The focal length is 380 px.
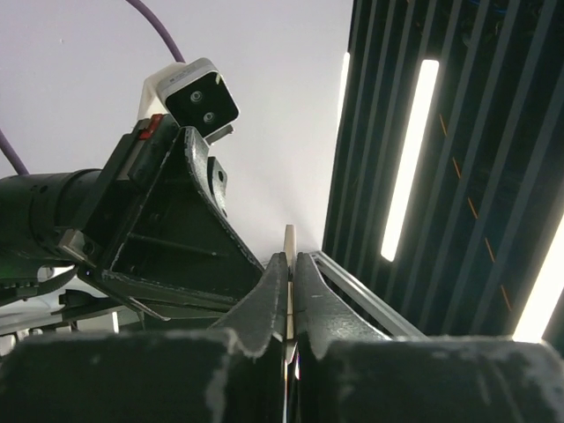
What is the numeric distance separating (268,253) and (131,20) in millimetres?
575

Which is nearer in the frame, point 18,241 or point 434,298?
point 18,241

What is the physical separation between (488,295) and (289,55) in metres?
1.998

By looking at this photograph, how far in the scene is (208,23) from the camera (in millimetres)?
691

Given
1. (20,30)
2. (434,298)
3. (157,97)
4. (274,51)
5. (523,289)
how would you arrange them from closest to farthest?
(157,97)
(20,30)
(274,51)
(523,289)
(434,298)

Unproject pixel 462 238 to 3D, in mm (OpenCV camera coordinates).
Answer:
(1146, 171, 2368)

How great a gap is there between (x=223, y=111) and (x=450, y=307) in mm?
2507

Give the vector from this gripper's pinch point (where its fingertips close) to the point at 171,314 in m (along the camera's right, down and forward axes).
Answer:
(-0.062, 0.035, 0.054)

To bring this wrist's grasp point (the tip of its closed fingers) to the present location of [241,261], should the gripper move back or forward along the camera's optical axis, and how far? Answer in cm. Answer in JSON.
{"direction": "forward", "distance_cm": 3.2}

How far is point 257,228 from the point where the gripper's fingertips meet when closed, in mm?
772

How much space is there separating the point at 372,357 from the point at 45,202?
240 millimetres

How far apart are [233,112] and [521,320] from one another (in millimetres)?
2291

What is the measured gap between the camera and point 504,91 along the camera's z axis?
6.673 ft

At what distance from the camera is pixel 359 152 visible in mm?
2952

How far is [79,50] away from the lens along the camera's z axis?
2.034 feet

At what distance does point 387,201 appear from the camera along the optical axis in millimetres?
2789

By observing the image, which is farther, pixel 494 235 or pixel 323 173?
pixel 494 235

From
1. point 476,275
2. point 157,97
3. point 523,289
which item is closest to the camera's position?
point 157,97

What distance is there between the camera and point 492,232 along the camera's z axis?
220.3cm

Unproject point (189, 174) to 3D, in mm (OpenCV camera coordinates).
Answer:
(-51, -21, 214)

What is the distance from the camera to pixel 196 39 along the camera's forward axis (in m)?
0.694

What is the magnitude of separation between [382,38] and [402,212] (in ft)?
4.026

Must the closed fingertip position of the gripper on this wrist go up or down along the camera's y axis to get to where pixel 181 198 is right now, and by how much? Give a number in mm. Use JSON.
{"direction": "up", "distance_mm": 26}

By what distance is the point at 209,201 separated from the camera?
0.199 metres

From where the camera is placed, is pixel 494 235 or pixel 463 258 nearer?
pixel 494 235

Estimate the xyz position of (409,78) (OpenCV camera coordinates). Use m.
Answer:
(0.850, -0.884, 2.500)

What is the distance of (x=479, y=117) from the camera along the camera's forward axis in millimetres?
2101
